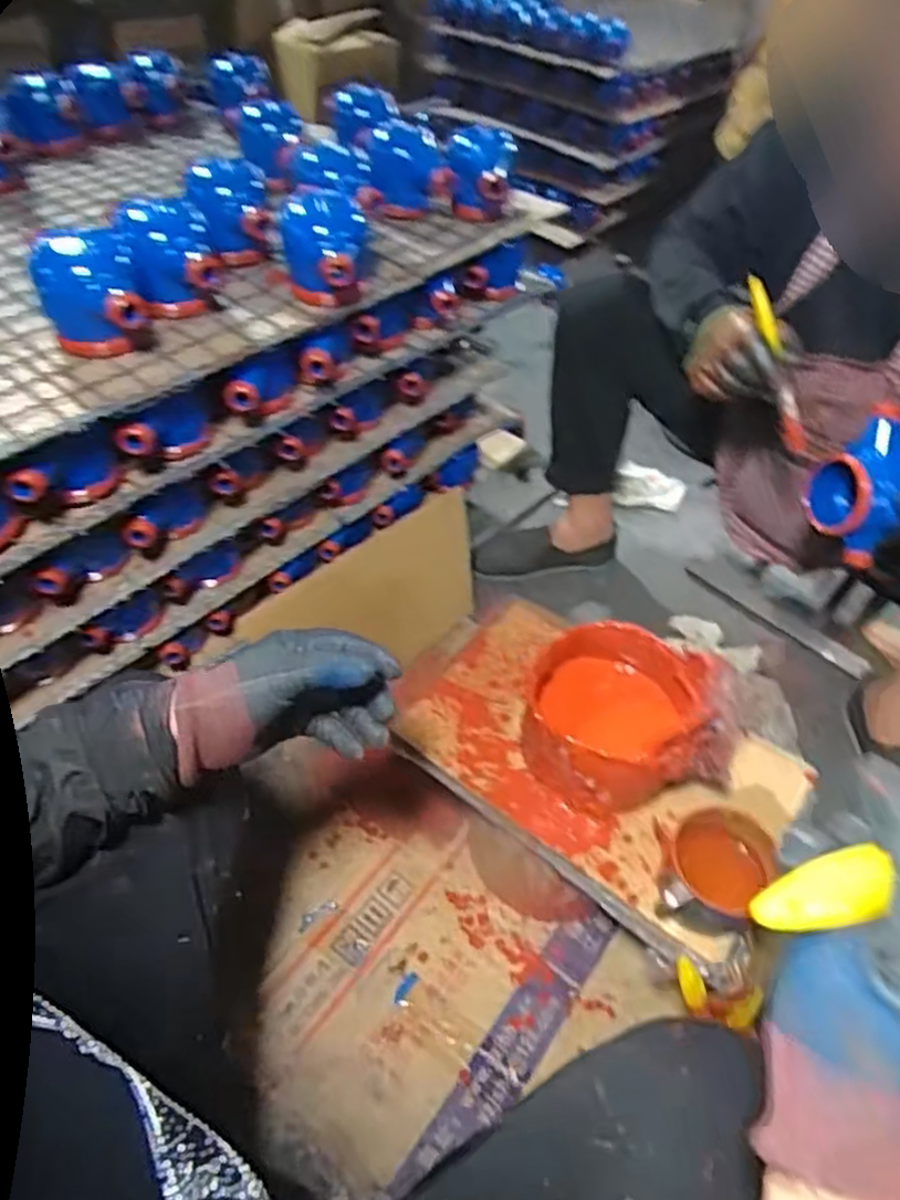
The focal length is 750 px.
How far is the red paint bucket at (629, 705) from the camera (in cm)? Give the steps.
Edges: (523, 718), (712, 718)
Real span ≈ 19.3 cm
Apparent span = 712 - 523 = 189 px
Depth = focal length × real span / apparent span = 750 × 19.3 / 189 = 76.6 cm
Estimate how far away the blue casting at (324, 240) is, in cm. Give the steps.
Edges: (324, 188), (324, 307)
Real span ≈ 11.4 cm
Apparent span = 307 - 188 = 119 px
Depth = focal length × real span / apparent span = 750 × 11.4 / 119 = 71.8 cm
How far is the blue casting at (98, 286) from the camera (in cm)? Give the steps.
Edges: (60, 231), (113, 357)
Real span ≈ 11.2 cm
Apparent span = √((113 - 60)² + (357 - 231)²) = 137 px
Depth = focal length × real span / apparent span = 750 × 11.2 / 137 = 61.3 cm
